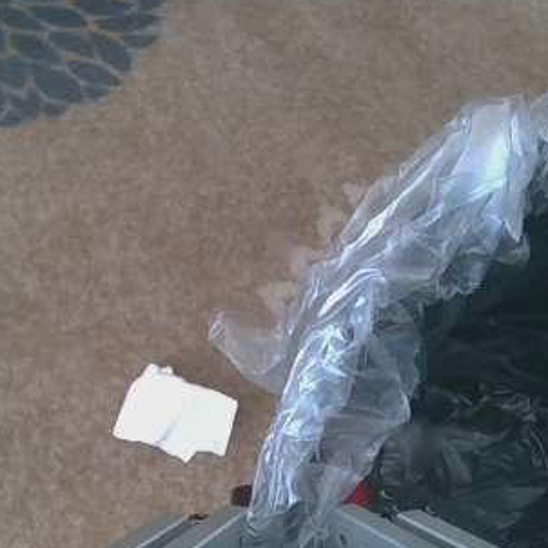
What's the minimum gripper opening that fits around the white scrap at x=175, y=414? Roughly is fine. The white scrap at x=175, y=414 is approximately 5 cm in width.
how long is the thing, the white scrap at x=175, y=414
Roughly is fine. The estimate for the length of the white scrap at x=175, y=414 is 8 cm.
